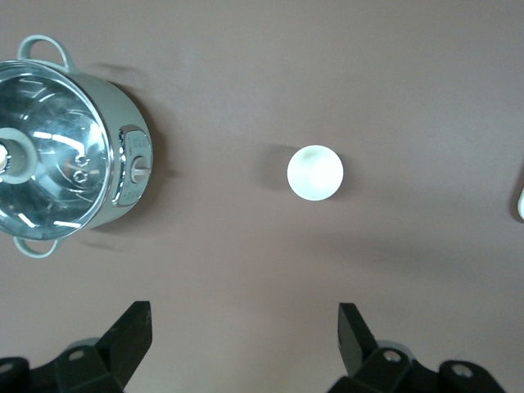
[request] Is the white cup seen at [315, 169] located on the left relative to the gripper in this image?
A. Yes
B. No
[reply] B.
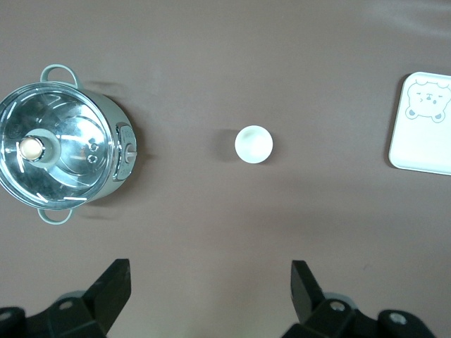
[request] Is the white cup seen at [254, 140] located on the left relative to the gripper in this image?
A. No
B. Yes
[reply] A.
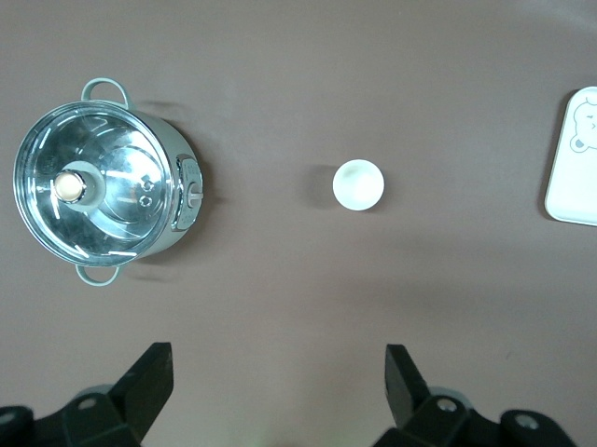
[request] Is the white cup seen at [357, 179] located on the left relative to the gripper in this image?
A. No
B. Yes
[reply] A.
